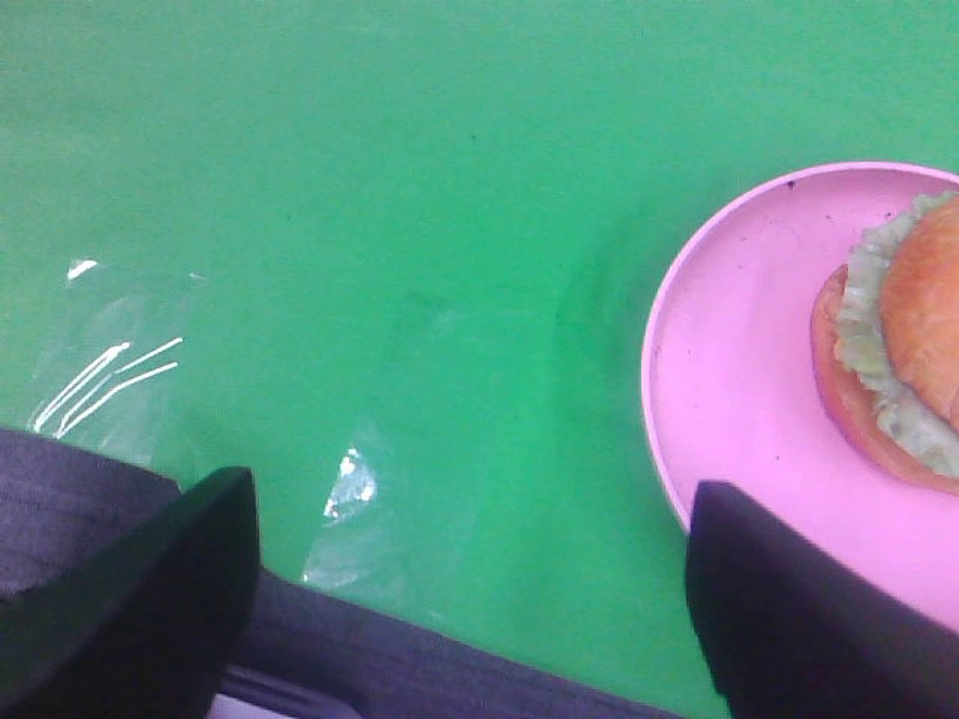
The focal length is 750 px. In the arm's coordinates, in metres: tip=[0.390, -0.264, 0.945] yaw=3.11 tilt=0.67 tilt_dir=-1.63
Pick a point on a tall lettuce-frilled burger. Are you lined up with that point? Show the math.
Tall lettuce-frilled burger: at (898, 361)
Where the gripper would land if it went straight down: (460, 551)
Error right in the image ~ 0.142 m
Error up in the image ~ 0.059 m
Image right, in the arm's axes = (cos(yaw), sin(yaw)) = (cos(3.11), sin(3.11)) = (-1.000, 0.032)
Image up, in the arm's axes = (-sin(yaw), cos(yaw)) = (-0.032, -1.000)
Move = error right * image right + error up * image up = 0.142 * (-1.000, 0.032) + 0.059 * (-0.032, -1.000) = (-0.144, -0.054) m
New position = tip + move = (0.390, -0.264) + (-0.144, -0.054) = (0.246, -0.318) m
Length of the move = sqrt((-0.144)**2 + (-0.054)**2) = 0.154 m
Lined up (within 0.02 m)? 0.154 >= 0.02, so no
